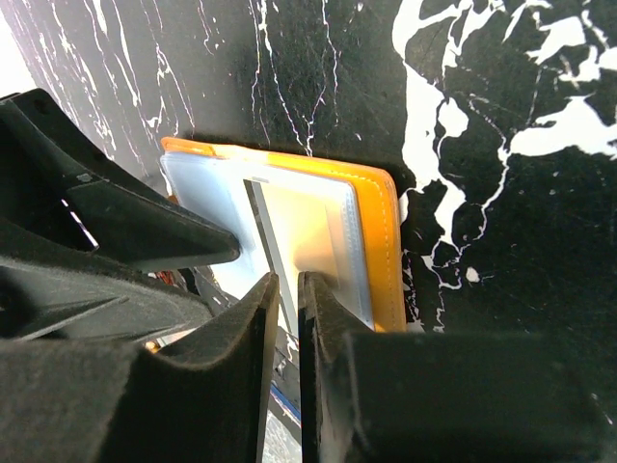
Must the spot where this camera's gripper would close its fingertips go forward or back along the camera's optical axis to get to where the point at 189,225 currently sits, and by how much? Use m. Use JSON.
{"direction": "forward", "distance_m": 0.037}

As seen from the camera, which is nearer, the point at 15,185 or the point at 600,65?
the point at 600,65

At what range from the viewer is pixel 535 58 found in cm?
7.0

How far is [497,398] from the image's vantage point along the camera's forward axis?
0.031 m

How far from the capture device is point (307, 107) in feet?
0.404

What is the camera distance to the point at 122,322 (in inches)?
6.21

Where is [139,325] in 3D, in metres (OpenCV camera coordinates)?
(-0.072, 0.038, 0.159)

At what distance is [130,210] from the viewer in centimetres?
18.2

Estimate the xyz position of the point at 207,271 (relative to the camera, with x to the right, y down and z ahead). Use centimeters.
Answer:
(-8.0, 2.9, 29.8)

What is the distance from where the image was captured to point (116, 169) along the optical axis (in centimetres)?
18.4

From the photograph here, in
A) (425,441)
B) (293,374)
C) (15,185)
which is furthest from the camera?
(293,374)

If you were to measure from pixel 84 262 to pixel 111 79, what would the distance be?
17.0 cm

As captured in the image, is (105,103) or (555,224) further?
(105,103)

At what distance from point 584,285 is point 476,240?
25 mm

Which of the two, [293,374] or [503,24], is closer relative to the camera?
[503,24]

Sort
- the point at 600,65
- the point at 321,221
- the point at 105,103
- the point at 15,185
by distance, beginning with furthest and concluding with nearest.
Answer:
1. the point at 105,103
2. the point at 15,185
3. the point at 321,221
4. the point at 600,65

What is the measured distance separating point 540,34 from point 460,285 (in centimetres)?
6.6

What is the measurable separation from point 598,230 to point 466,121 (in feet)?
0.115

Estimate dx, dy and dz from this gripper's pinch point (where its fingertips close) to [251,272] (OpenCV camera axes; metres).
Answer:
(-0.023, 0.003, 0.055)

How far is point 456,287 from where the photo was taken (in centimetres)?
11.1

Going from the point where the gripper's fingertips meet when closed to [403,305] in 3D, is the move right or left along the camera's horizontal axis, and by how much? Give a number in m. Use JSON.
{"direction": "right", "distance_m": 0.041}

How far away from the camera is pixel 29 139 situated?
0.166 metres

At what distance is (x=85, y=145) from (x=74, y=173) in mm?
16

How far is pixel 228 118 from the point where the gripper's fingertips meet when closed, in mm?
74

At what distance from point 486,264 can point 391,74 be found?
5.5cm

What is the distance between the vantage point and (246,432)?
83 mm

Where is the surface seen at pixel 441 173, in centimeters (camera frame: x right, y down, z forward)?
(3.4, -1.6, 9.7)
